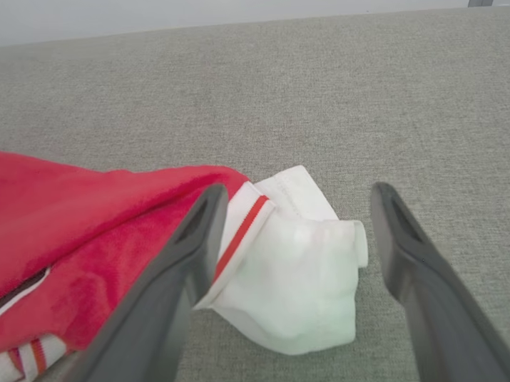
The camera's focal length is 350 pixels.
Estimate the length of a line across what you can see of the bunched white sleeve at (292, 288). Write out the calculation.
Physical span ~ 7.6 cm
Edge pixels: (267, 348), (329, 205)
Span in the image = sqrt((329 - 267)**2 + (348 - 205)**2) = 156 px
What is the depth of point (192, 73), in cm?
30.9
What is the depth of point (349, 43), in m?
0.333
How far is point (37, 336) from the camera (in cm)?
12.9
